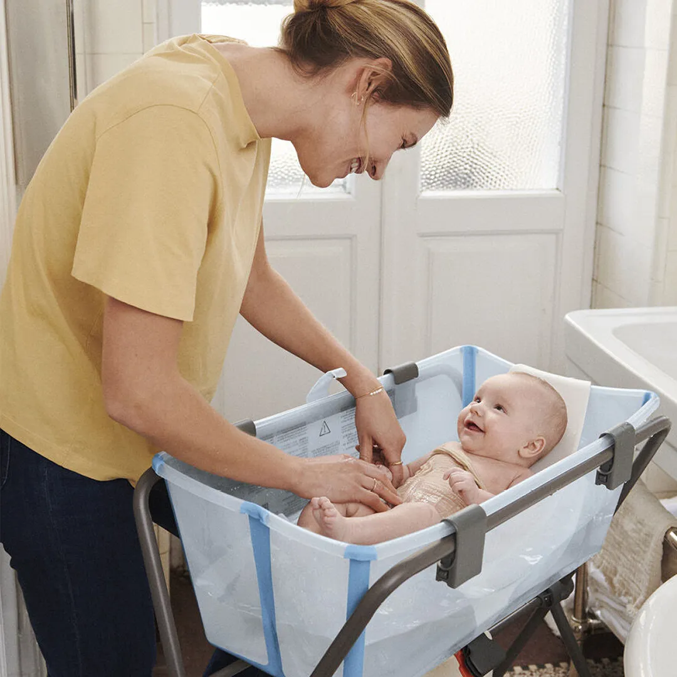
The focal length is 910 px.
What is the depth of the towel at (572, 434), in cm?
152.5
